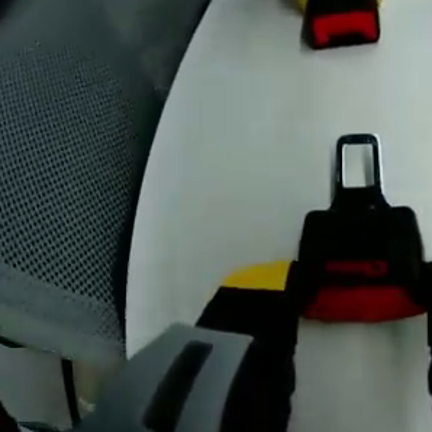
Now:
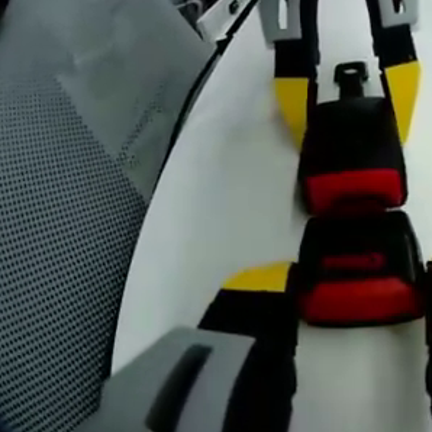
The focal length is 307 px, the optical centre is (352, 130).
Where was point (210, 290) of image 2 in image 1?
[235, 101]
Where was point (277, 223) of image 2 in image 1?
[286, 55]
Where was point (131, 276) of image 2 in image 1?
[166, 110]
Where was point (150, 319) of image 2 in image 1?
[182, 134]
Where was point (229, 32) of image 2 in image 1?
out of view
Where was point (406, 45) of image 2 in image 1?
out of view
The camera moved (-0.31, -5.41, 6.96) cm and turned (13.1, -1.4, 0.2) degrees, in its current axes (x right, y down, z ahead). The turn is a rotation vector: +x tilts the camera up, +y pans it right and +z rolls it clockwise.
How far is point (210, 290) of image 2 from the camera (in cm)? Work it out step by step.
Same point in image 1: (235, 101)
Lens distortion: too large to triangulate
Depth by eye ~ 12.6 cm
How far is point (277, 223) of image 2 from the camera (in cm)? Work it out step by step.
Same point in image 1: (286, 55)
Lens distortion: too large to triangulate
Depth by eye ~ 15.4 cm
